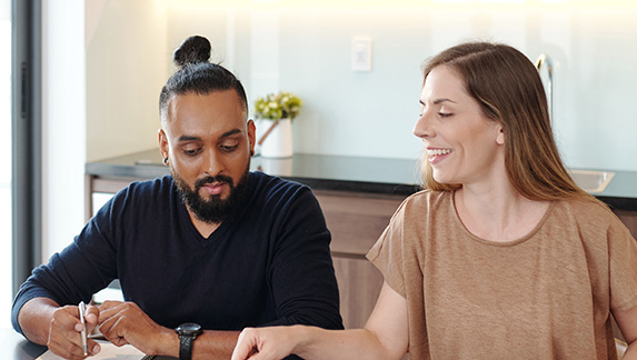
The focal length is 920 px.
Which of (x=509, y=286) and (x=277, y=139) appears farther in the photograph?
(x=277, y=139)

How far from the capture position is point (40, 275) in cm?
197

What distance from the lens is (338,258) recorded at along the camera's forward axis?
320 centimetres

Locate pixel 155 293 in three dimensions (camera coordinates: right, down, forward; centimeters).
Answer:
(-35, 25, 196)

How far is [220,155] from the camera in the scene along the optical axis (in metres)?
1.93

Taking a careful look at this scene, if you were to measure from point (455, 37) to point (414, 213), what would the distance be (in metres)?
1.89

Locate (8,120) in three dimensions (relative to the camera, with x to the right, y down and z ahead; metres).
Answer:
(-1.19, -0.23, 3.46)

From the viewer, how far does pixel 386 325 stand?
1.80 meters

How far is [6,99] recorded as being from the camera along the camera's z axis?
3451 millimetres

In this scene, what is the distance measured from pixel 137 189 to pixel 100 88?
1634mm

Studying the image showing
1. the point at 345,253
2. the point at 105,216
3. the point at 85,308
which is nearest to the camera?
the point at 85,308

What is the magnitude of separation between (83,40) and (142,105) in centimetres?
52

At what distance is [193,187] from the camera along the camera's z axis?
1.93 m

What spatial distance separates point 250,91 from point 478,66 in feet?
7.36

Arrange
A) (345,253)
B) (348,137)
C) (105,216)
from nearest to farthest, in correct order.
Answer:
(105,216) → (345,253) → (348,137)

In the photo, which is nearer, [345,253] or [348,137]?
[345,253]

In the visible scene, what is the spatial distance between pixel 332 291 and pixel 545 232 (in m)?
0.43

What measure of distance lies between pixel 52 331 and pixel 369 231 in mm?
1638

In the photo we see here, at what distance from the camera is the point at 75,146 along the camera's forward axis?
3.53m

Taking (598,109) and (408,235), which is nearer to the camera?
(408,235)

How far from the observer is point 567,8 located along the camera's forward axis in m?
3.48

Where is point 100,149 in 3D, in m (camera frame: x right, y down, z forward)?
(-0.87, -0.12, 3.61)

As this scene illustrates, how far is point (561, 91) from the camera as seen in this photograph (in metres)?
3.50
